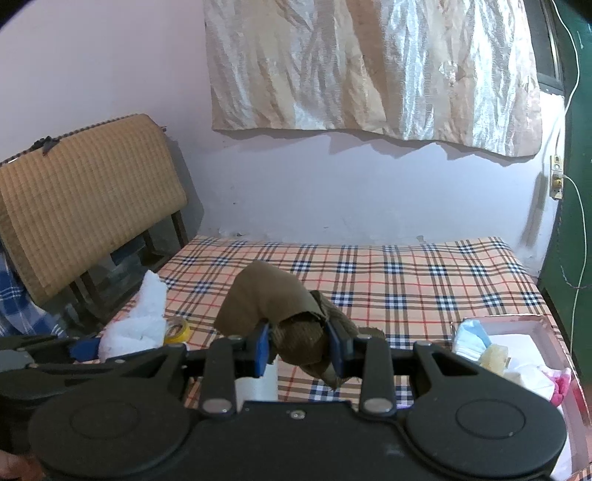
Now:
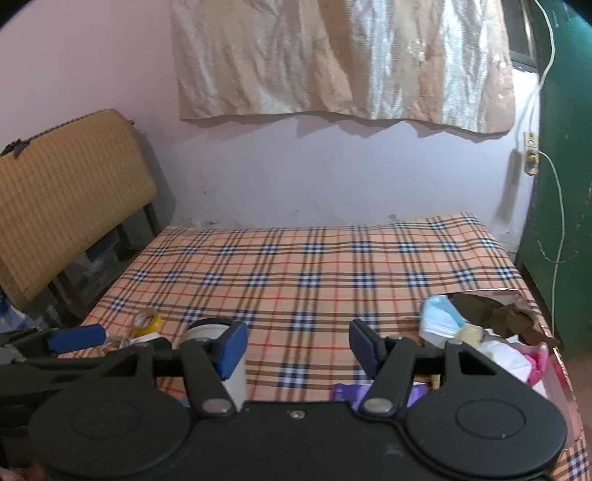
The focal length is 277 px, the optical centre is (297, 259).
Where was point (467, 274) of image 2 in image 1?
[494, 298]
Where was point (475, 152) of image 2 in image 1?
[502, 176]
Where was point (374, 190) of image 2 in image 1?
[404, 211]
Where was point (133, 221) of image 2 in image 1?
[160, 227]
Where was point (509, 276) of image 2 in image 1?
[534, 302]
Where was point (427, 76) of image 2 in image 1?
[458, 97]
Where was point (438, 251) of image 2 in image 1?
[467, 275]
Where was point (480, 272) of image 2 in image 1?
[507, 297]
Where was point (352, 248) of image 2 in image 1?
[384, 269]
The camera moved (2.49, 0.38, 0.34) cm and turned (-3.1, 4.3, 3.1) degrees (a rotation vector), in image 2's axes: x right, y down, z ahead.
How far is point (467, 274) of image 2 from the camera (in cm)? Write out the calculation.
Same point in image 1: (494, 298)
Lens distortion: too large to triangulate
Depth ≈ 45.5 cm
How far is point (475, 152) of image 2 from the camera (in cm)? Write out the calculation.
Same point in image 1: (502, 176)
Lens distortion: too large to triangulate
Depth ≈ 83.9 cm
